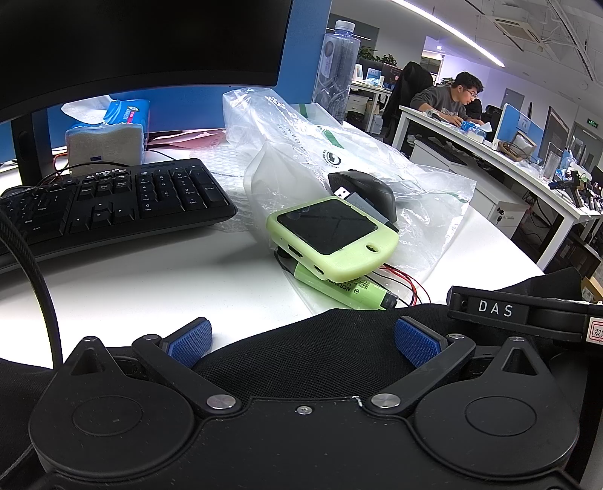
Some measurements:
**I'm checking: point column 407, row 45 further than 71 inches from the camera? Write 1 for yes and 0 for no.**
1

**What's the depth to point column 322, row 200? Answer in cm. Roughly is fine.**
Roughly 23 centimetres

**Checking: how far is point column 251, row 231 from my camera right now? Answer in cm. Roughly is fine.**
Roughly 23 centimetres

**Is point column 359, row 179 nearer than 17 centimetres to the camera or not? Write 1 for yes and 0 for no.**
0

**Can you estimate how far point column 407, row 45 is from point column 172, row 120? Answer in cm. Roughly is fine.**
Roughly 616 centimetres

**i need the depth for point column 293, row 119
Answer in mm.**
Roughly 371 millimetres

